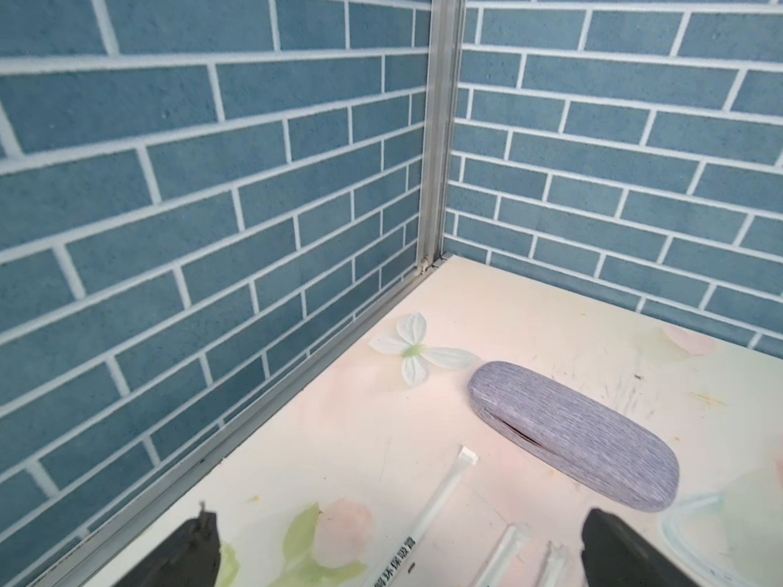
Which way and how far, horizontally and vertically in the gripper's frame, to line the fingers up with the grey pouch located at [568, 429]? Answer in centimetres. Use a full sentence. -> The alignment correction needed for the grey pouch located at [568, 429] in the gripper frame is 12.8 cm right and 12.7 cm down.
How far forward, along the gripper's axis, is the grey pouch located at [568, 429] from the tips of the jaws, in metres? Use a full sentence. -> The axial distance from the jaws to the grey pouch located at [568, 429] is 0.160 m.
